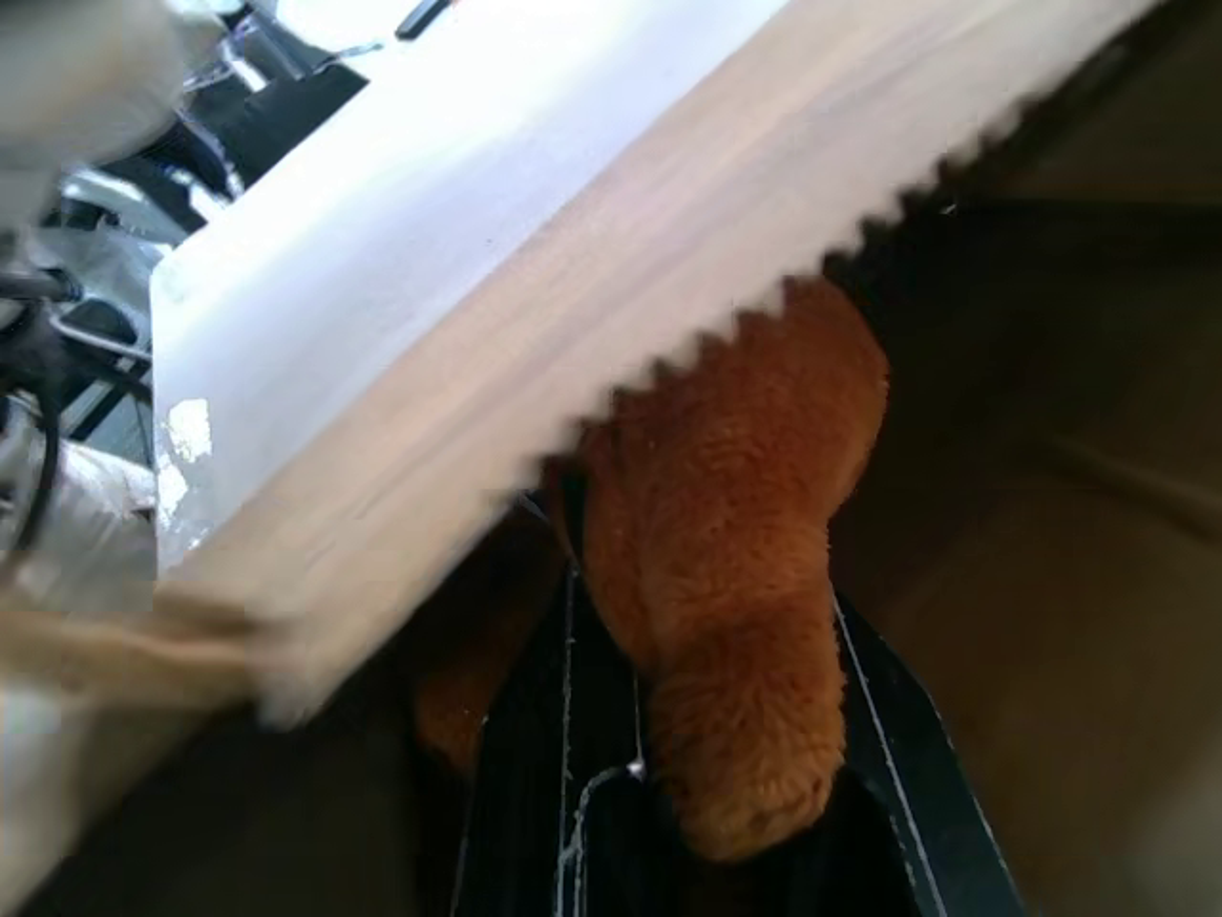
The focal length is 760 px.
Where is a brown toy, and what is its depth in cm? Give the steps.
Location: (718, 472)
Endpoints: (585, 548), (828, 578)
Apparent span = sqrt((828 - 585)**2 + (578 - 548)**2) = 245 px
Real span ~ 2.2 cm
Depth = focal length * real span / apparent span = 760 * 2.2 / 245 = 6.8 cm
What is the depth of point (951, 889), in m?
0.054
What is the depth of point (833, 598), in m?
0.070
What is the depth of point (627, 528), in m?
0.071
